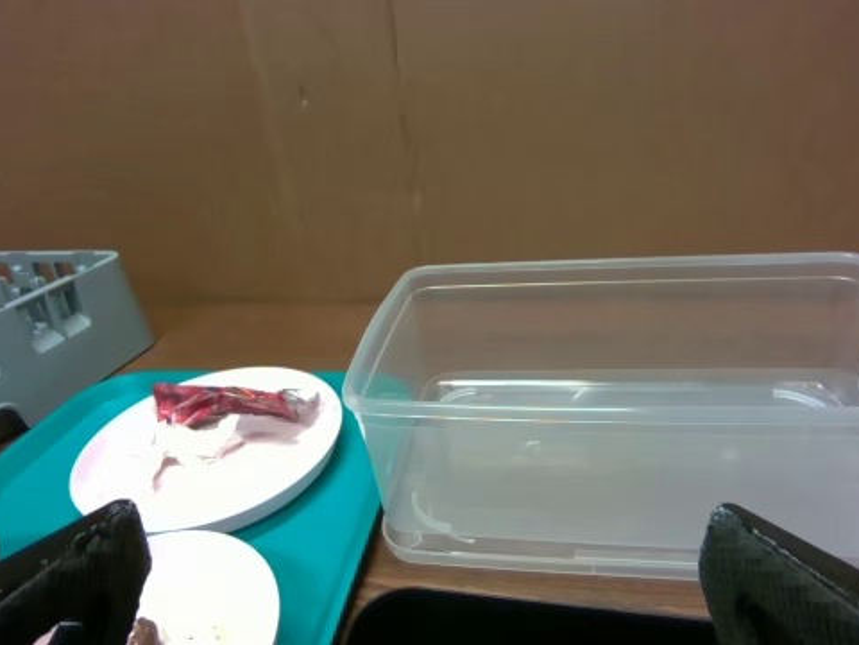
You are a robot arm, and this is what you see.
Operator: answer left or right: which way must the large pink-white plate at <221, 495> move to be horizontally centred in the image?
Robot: right
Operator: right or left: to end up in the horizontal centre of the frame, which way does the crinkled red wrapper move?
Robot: right
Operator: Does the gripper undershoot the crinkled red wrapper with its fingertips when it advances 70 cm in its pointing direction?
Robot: no
